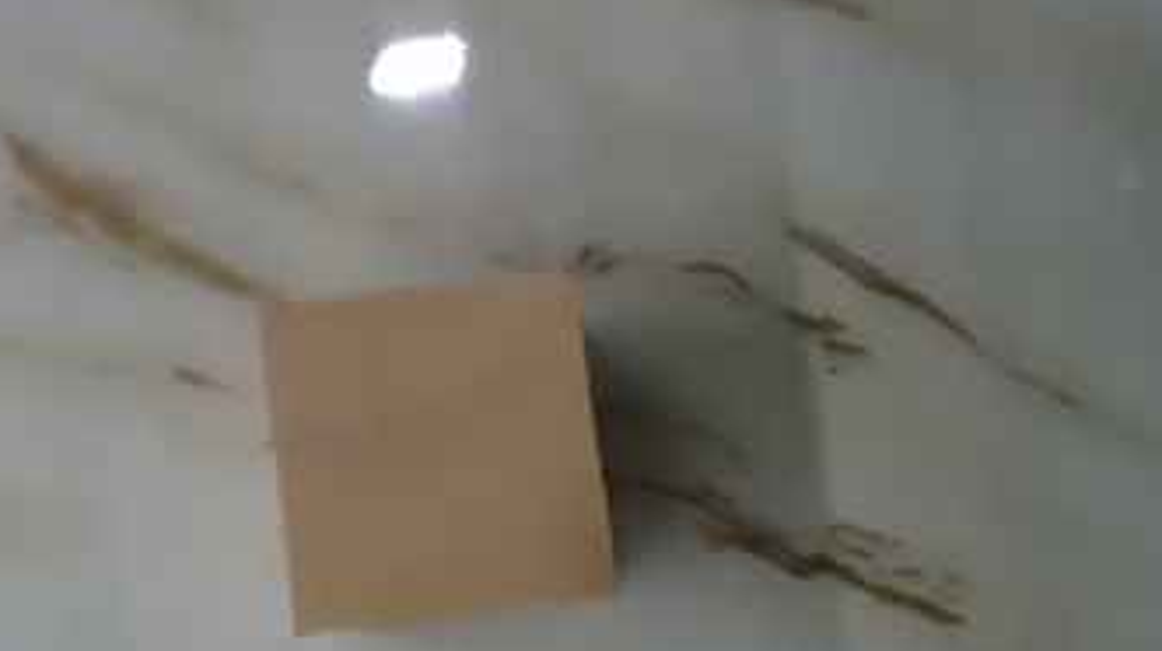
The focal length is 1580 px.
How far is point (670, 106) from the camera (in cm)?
34.0
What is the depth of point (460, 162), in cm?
33.9
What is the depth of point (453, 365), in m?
0.276
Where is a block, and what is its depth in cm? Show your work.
Pixel: (425, 379)
Edges: (419, 292), (457, 615)
Apparent size = √((457 - 419)² + (615 - 292)²) = 325 px
Real size ≈ 5.7 cm
Depth = focal length × real size / apparent size = 1580 × 5.7 / 325 = 27.7 cm
